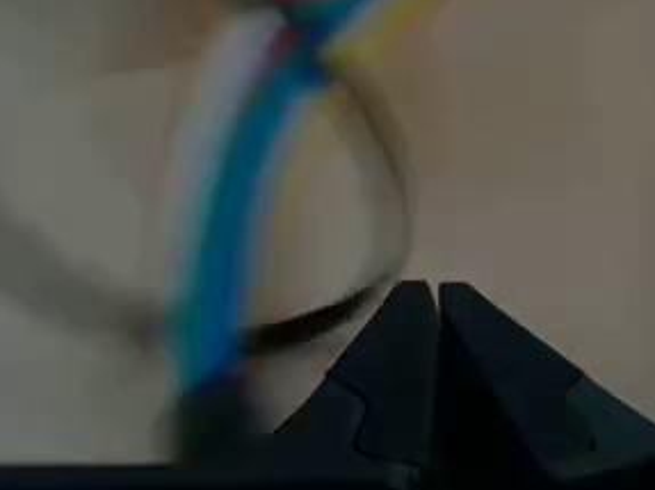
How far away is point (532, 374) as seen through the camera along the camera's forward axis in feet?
0.249

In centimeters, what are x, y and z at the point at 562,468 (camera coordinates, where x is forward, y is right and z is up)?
(5.9, 1.9, -1.8)

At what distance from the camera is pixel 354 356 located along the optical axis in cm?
8.1

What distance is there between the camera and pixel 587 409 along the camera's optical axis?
0.069m

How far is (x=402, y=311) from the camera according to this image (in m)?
0.094

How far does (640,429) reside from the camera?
0.065 m

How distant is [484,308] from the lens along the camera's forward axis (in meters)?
0.094

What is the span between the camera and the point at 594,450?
62mm

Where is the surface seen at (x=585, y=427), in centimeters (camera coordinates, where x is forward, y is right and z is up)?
(6.6, 2.3, -1.6)

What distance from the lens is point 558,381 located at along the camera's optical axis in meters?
0.074

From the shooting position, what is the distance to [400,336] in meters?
0.086
